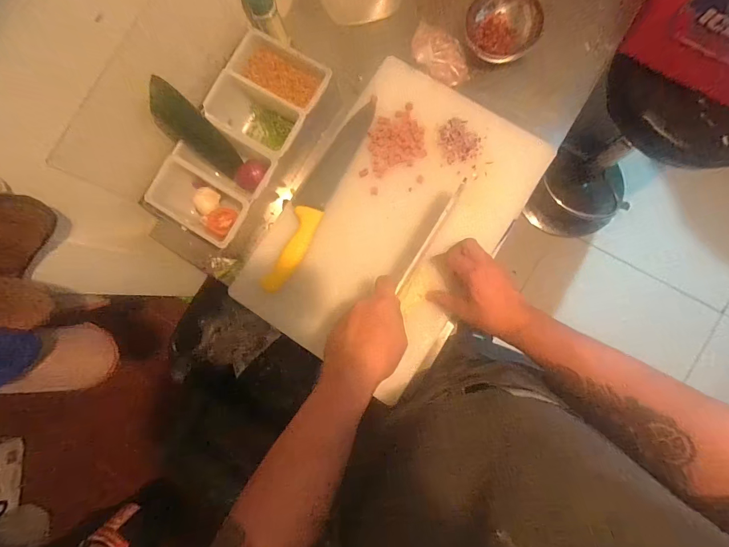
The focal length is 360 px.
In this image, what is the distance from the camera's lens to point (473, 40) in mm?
532

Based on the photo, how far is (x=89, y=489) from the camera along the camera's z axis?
45.51 inches

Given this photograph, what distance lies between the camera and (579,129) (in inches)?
40.96

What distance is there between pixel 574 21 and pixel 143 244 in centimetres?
79.9

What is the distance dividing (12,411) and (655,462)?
143.8cm

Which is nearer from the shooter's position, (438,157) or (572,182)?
(438,157)

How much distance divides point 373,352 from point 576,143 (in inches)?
41.50

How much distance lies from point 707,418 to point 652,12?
2.202 ft

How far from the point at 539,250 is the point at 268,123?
103.3 cm

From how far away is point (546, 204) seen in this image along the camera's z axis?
1.206 m

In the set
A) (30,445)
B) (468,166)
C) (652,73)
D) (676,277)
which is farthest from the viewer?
(676,277)

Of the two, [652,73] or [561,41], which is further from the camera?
[652,73]

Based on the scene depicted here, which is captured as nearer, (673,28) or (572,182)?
(673,28)

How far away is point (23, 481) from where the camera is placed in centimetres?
107.5

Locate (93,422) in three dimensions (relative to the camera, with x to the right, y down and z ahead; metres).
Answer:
(-0.847, 0.467, 1.113)

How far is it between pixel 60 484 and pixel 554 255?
5.835 feet

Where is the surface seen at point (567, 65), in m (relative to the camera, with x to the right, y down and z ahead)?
(0.310, -0.317, 0.542)

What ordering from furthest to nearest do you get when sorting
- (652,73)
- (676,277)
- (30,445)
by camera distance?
1. (676,277)
2. (30,445)
3. (652,73)

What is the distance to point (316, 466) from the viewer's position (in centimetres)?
31.7

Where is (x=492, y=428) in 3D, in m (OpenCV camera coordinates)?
(0.111, 0.134, 0.308)

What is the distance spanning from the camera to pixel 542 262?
1235 millimetres

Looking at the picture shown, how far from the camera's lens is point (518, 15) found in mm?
509

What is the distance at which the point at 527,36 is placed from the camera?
0.519m
